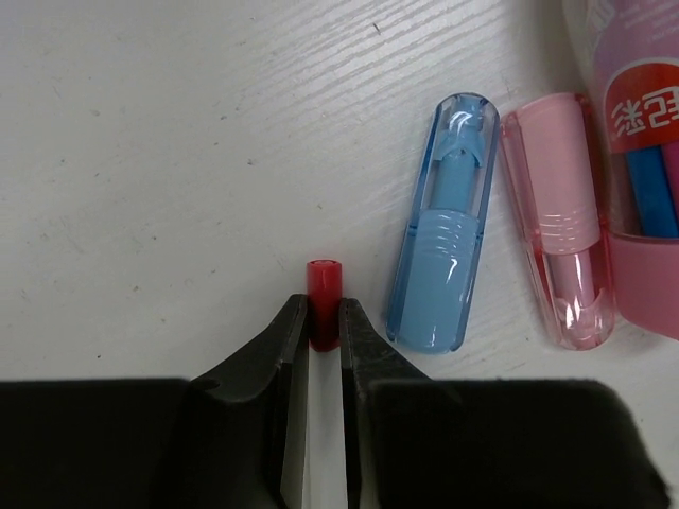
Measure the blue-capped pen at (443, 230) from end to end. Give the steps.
Real span ~ 8.3 cm
Endpoints: (421, 351), (468, 94)
Apparent span = sqrt((468 - 421)**2 + (351 - 94)**2) = 261 px
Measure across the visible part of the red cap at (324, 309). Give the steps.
Real span ~ 3.1 cm
Endpoints: (324, 260), (324, 351)
Apparent span = 351 - 260 = 91 px
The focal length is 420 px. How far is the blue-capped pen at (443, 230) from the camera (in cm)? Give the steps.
Depth = focal length * real span / apparent span = 420 * 8.3 / 261 = 13.4 cm
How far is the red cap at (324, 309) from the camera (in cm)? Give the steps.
Depth = focal length * real span / apparent span = 420 * 3.1 / 91 = 14.3 cm
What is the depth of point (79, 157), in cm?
14.4
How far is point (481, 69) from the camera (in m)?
0.132
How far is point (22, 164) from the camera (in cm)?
14.6
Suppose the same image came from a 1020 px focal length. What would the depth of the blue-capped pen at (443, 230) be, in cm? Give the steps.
Depth = focal length * real span / apparent span = 1020 * 8.3 / 261 = 32.4 cm
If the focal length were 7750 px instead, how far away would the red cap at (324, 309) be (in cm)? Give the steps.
Depth = focal length * real span / apparent span = 7750 * 3.1 / 91 = 264.0 cm
